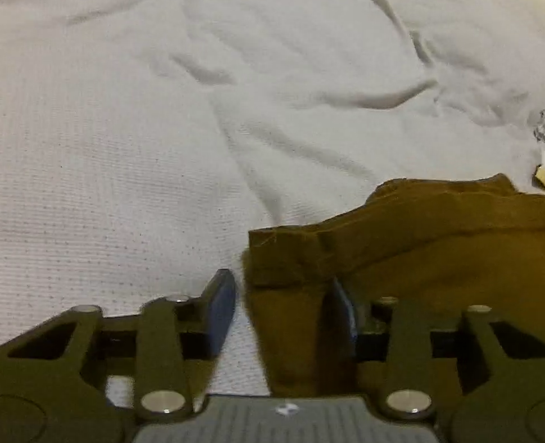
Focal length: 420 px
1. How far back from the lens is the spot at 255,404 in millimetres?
66 mm
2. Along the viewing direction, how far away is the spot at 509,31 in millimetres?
568 mm
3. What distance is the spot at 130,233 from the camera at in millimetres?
170 mm
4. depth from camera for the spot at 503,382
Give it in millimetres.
62 mm
